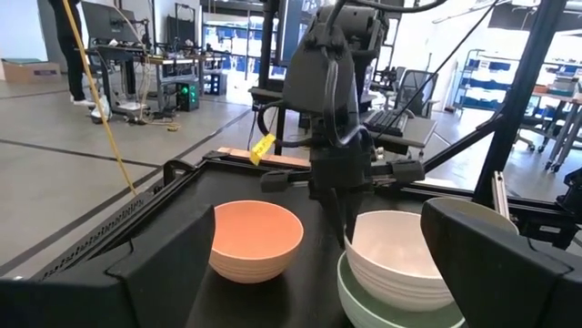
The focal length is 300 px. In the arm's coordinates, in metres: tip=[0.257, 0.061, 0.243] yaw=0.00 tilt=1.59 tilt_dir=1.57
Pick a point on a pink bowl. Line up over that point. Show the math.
Pink bowl: at (256, 239)
Spot straight below the gripper: below the picture
Gap right in the picture: about -0.048 m
Gap up in the picture: about 0.311 m
Picture right, in the arm's axes = (cos(yaw), sin(yaw)) = (cos(0.00), sin(0.00)) = (1.000, 0.000)
Picture up, in the arm's axes = (-sin(yaw), cos(yaw)) = (0.000, 1.000)
Move = gap right * picture right + gap up * picture up = -0.048 * (1.000, 0.000) + 0.311 * (0.000, 1.000) = (-0.048, 0.311) m
Target = tip + move = (0.257, 0.061) + (-0.048, 0.311) = (0.209, 0.372) m
Length of the move = sqrt((-0.048)^2 + 0.311^2) = 0.315 m
Lined up already (within 0.02 m)? 0.315 >= 0.02, so no
